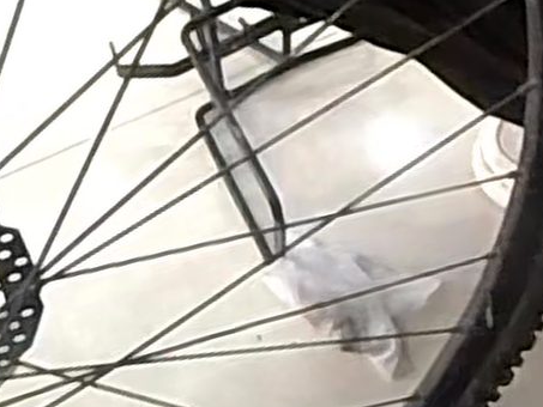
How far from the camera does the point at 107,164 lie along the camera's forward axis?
2.612ft

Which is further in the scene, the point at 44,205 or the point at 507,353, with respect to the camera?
the point at 44,205

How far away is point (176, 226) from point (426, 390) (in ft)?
1.061

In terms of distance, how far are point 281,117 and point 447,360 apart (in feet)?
1.116

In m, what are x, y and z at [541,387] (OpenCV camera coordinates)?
(0.201, 0.137, 0.705)

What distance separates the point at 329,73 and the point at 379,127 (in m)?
0.067

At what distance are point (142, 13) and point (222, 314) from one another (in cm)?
30.0

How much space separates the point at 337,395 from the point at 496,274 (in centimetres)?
22.1

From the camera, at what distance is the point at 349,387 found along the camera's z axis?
0.674 meters

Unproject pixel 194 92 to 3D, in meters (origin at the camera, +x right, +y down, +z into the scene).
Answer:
(-0.065, -0.094, 0.814)

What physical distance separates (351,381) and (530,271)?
0.747 ft

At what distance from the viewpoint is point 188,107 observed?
0.814m

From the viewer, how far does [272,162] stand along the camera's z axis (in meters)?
0.793

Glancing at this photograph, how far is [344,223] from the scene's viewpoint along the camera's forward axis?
0.762 metres

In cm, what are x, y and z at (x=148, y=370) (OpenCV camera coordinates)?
(-8.7, 11.8, 67.0)

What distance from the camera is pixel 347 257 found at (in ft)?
2.473

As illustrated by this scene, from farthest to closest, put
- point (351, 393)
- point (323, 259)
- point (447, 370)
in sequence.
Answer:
point (323, 259), point (351, 393), point (447, 370)

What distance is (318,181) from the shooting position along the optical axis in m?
0.790

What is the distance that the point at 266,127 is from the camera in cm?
80.5

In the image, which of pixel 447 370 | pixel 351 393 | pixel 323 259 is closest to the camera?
pixel 447 370

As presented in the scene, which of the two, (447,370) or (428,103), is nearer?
(447,370)

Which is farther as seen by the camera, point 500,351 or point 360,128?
point 360,128

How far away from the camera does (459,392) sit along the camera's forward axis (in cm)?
53.5
